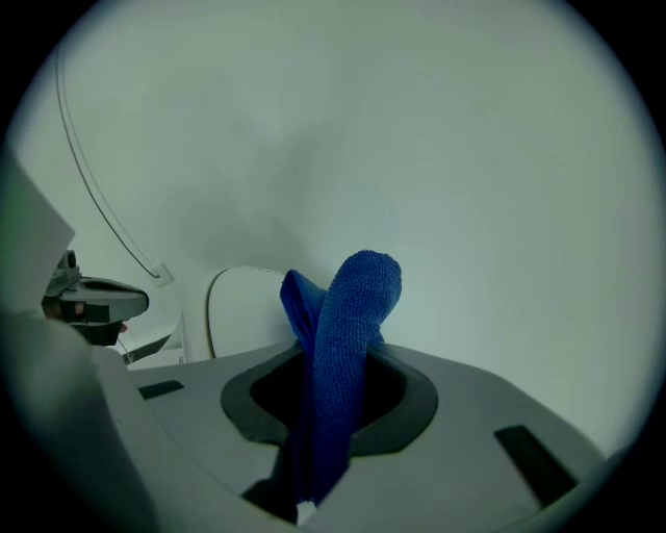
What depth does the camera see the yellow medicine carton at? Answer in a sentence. This photo doesn't show any yellow medicine carton.
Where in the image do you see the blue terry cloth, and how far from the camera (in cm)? x=350, y=323, 7.9 centimeters
